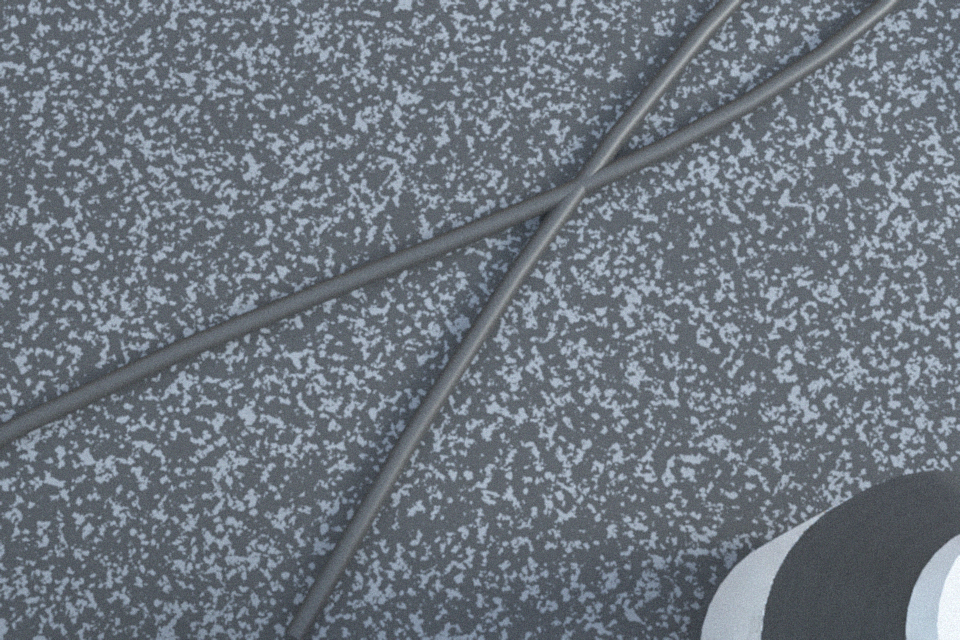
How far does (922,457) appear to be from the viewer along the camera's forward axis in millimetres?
307

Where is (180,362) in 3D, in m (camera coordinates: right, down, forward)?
(-0.063, 0.009, 0.311)

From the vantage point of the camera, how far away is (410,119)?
326 millimetres

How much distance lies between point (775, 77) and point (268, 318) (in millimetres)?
122

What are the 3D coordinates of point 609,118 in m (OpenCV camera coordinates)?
(0.029, -0.044, 0.326)

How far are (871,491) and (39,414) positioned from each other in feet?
0.572

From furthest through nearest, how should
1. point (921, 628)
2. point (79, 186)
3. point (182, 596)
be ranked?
point (79, 186), point (182, 596), point (921, 628)

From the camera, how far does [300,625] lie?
29.5 centimetres

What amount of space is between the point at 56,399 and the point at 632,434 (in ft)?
0.393

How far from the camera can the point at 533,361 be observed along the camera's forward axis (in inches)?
12.30

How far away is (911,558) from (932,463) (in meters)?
0.123

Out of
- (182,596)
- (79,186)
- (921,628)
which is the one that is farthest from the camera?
(79,186)

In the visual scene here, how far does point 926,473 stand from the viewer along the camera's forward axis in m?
0.213

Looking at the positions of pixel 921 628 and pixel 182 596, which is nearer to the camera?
pixel 921 628

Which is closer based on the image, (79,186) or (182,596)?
(182,596)

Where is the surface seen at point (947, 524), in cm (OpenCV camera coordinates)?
(6.1, 2.7, 19.3)

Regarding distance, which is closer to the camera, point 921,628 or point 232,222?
point 921,628

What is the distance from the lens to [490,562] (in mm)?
302

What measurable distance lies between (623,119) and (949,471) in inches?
5.19

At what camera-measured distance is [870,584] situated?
0.194m

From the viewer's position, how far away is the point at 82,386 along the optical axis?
30.7 centimetres

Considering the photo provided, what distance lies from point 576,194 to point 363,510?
81 millimetres

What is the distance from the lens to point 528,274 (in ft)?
1.032
